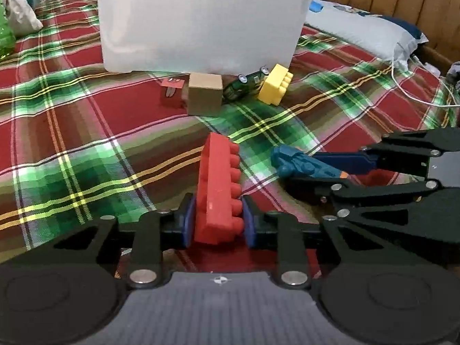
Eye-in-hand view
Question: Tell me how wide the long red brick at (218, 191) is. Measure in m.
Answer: That'd be about 0.026m.

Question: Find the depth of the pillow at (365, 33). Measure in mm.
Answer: That's 527mm.

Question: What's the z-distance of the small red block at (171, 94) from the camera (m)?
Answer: Depth: 0.224m.

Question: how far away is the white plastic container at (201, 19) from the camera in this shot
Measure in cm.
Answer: Its depth is about 25.1cm.

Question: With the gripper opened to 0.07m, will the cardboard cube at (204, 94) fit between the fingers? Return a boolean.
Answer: true

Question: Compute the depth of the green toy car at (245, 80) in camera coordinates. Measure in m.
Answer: About 0.232m from the camera.

